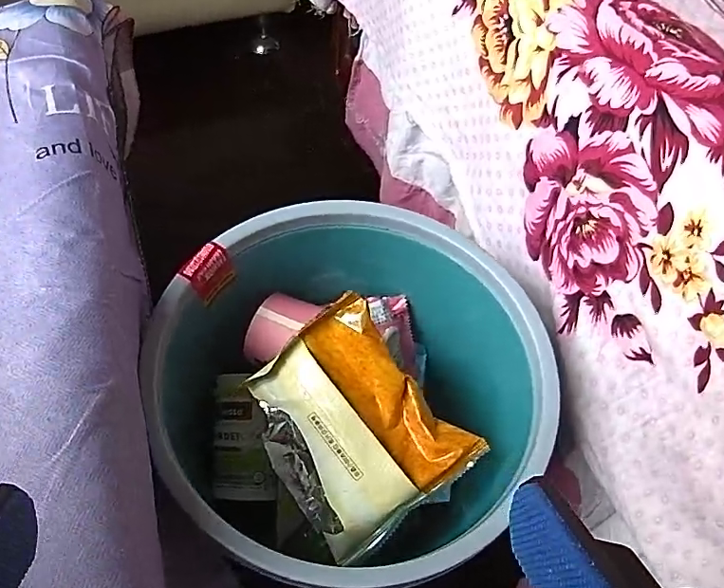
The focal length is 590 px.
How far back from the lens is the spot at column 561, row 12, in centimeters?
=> The camera is 35 centimeters from the spot at column 561, row 12.
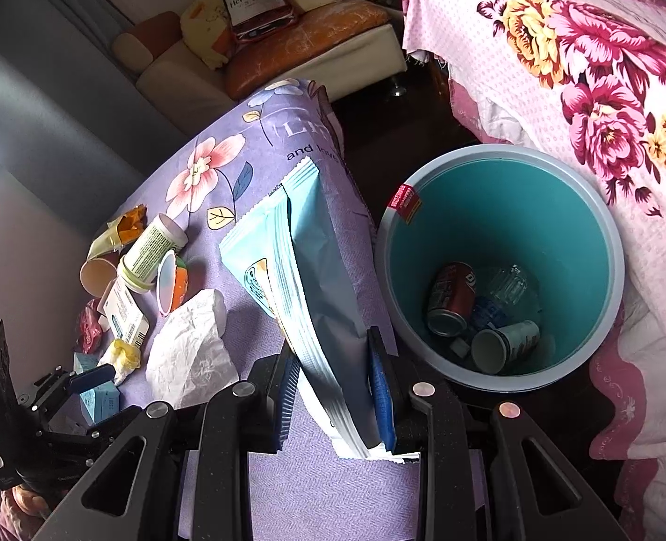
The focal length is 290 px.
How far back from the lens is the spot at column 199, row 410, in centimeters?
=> The camera is 7 centimeters from the spot at column 199, row 410.
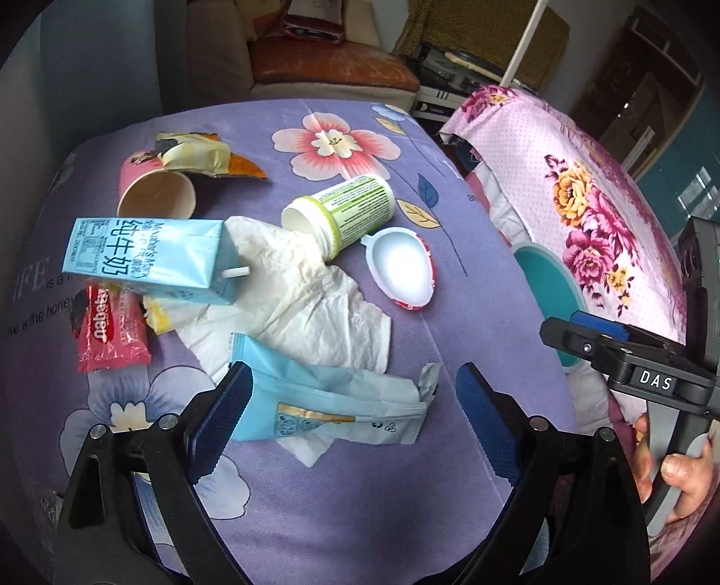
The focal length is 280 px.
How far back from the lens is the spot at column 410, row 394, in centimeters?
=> The camera is 16 centimeters from the spot at column 410, row 394.
